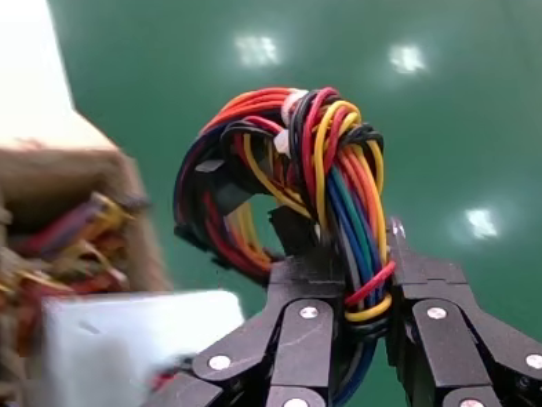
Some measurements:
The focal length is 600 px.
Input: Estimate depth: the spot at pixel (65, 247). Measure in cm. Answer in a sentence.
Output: The spot at pixel (65, 247) is at a depth of 47.1 centimetres.
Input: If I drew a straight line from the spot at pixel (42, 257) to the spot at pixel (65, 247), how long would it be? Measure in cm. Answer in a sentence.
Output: The spot at pixel (65, 247) lies at a distance from the spot at pixel (42, 257) of about 1.8 centimetres.
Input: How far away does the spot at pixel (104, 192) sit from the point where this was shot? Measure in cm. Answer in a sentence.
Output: The scene depth at the spot at pixel (104, 192) is 51.3 centimetres.
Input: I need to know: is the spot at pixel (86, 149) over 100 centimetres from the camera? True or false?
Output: False
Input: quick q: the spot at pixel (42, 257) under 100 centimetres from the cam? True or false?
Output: True
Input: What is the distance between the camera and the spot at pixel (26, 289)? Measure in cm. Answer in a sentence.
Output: The spot at pixel (26, 289) lies at roughly 43.2 centimetres from the camera.
